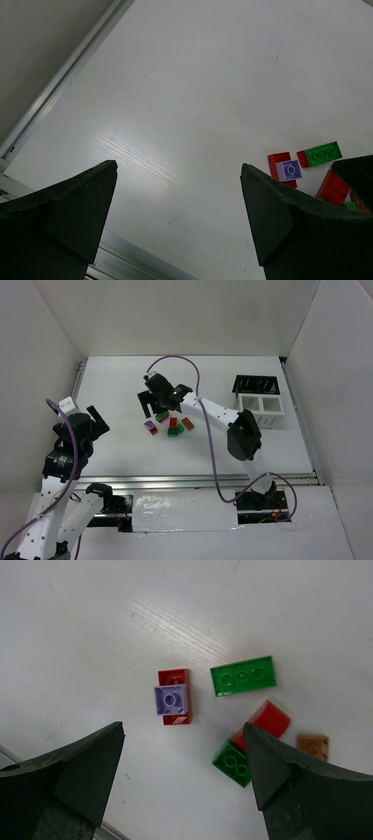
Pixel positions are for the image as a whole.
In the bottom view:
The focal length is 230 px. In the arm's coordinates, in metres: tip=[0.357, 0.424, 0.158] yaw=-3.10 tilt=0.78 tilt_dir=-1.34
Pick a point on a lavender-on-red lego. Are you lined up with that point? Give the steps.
Lavender-on-red lego: pixel (173, 703)
Where the gripper would land if it went straight down: (208, 703)
Offset right in the picture ~ -0.034 m
Offset up in the picture ~ 0.003 m
Picture right, in the arm's axes = (cos(yaw), sin(yaw)) = (cos(-3.10), sin(-3.10)) = (-0.999, -0.042)
Picture up, in the arm's axes = (-sin(yaw), cos(yaw)) = (0.042, -0.999)
Move = offset right * picture right + offset up * picture up = -0.034 * (-0.999, -0.042) + 0.003 * (0.042, -0.999) = (0.034, -0.002) m
Goal = tip + move = (0.357, 0.424) + (0.034, -0.002) = (0.391, 0.422) m
Distance to move = sqrt(0.034**2 + (-0.002)**2) = 0.034 m
Lined up (within 0.02 m)? 0.034 >= 0.02, so no
